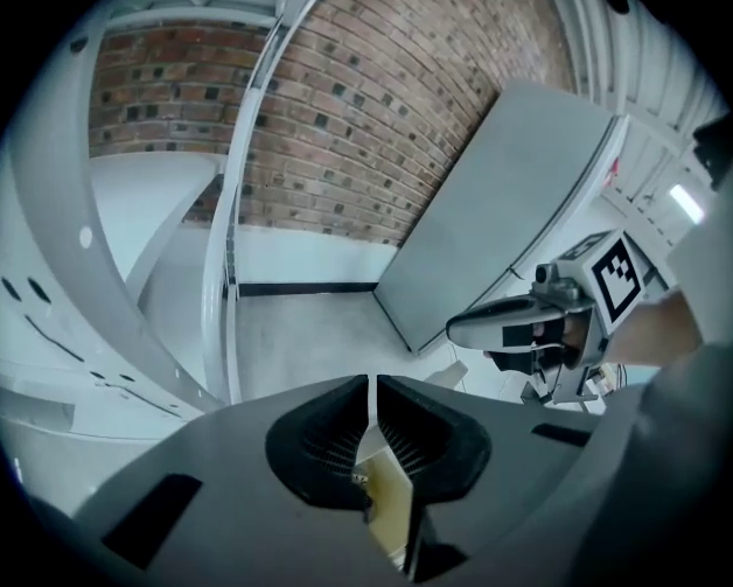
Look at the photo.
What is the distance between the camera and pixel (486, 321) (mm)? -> 136 millimetres.
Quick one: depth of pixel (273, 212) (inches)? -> 24.6 inches.
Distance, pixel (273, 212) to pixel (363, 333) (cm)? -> 73.4 centimetres.
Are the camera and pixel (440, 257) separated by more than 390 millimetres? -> Yes.
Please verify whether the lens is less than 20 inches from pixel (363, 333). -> No.
